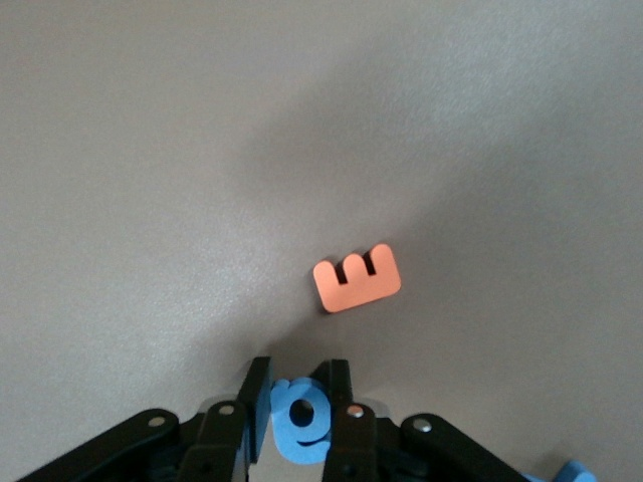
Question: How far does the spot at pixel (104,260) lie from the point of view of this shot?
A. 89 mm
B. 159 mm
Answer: B

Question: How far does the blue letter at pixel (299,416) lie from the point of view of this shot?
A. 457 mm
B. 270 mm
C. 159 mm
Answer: C

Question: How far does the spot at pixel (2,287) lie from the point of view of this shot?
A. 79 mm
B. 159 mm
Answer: B

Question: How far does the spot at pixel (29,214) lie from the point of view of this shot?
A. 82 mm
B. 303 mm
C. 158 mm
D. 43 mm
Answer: C

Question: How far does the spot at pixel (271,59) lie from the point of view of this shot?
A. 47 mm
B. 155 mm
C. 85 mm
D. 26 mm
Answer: B

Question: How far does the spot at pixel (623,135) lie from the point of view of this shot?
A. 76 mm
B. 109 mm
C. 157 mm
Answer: C

